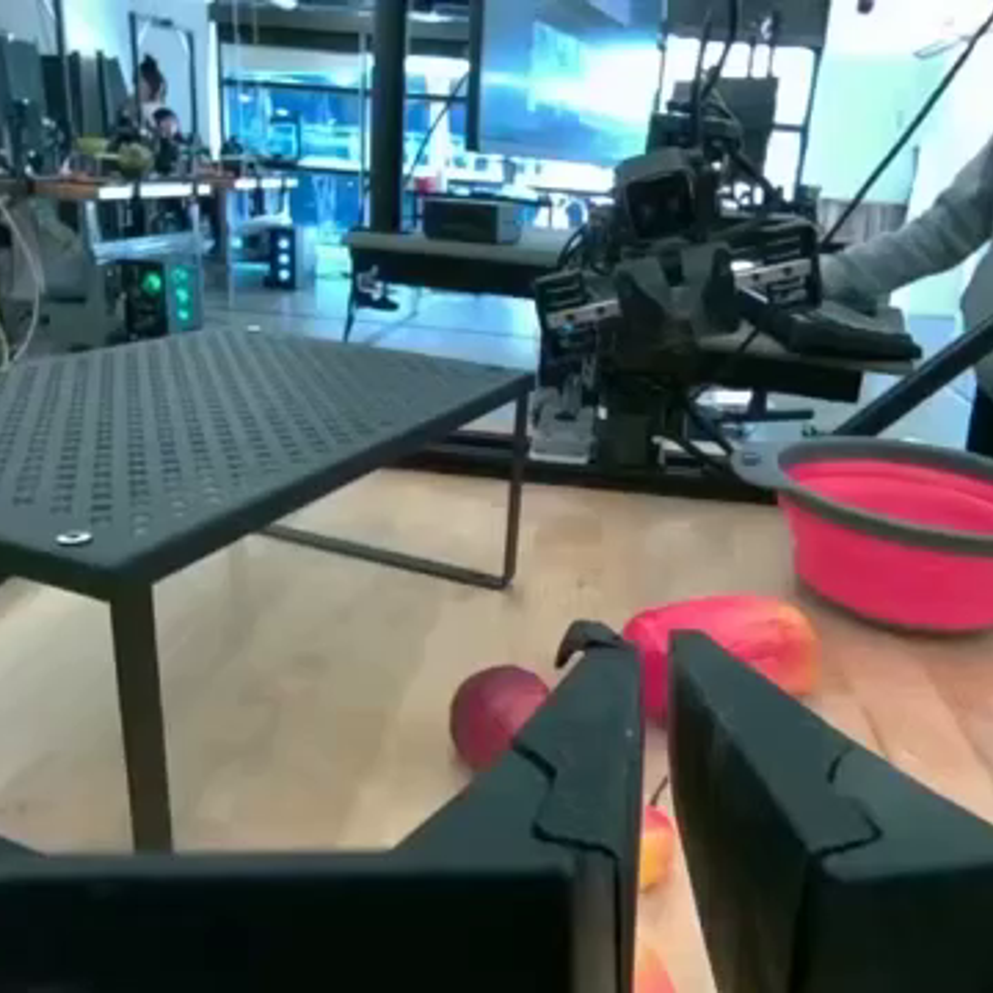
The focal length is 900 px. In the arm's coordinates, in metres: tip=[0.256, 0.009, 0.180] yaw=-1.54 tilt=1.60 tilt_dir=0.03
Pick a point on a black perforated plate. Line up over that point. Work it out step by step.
Black perforated plate: pixel (155, 442)
Spot straight below the gripper: below the picture
Gap right in the picture ≈ -0.168 m
Gap up in the picture ≈ 0.239 m
Picture right, in the arm's axes = (cos(yaw), sin(yaw)) = (cos(-1.54), sin(-1.54)) = (0.031, -1.000)
Picture up, in the arm's axes = (-sin(yaw), cos(yaw)) = (1.000, 0.031)
Move = gap right × picture right + gap up × picture up = -0.168 × (0.031, -1.000) + 0.239 × (1.000, 0.031) = (0.234, 0.175) m
Target = tip + move = (0.256, 0.009) + (0.234, 0.175) = (0.490, 0.184) m
Distance to move = √(0.234² + 0.175²) = 0.292 m
Lined up already (within 0.02 m)? 0.292 ≥ 0.02, so no
